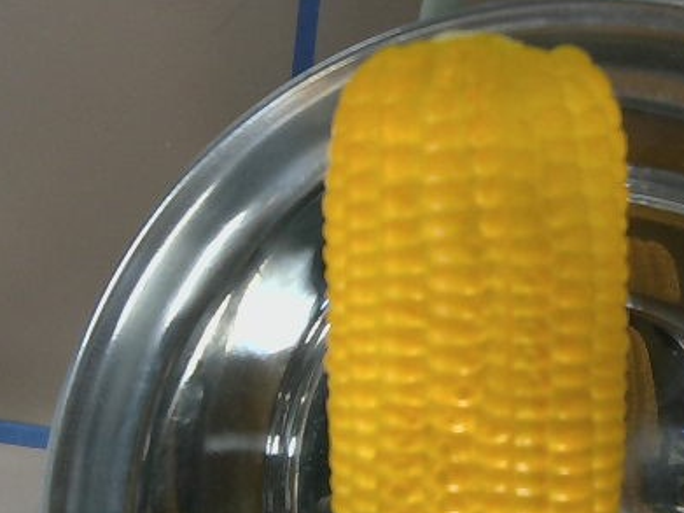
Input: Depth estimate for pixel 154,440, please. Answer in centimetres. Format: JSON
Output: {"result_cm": 22.6}
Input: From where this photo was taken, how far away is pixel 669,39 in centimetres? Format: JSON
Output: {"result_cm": 16.8}
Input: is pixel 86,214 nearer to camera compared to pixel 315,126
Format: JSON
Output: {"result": false}
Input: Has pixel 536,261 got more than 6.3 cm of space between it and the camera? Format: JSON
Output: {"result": true}
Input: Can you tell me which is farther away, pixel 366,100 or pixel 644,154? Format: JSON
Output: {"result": "pixel 644,154"}
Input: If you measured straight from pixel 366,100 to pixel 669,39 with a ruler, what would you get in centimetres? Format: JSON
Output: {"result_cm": 7.7}
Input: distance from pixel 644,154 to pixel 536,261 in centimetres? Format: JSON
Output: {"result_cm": 9.5}
